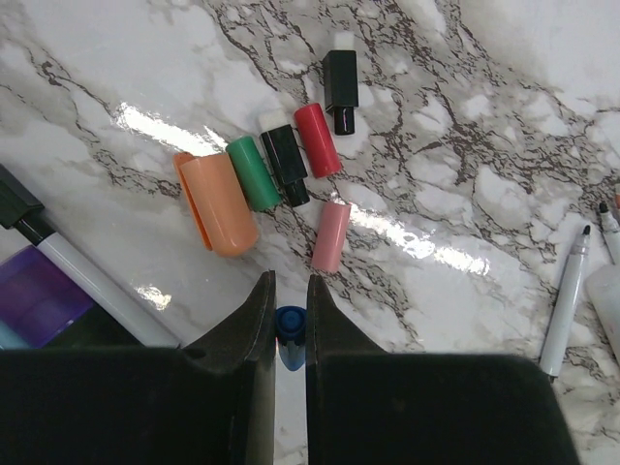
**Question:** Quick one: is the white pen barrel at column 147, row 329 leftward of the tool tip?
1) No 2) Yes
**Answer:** 2

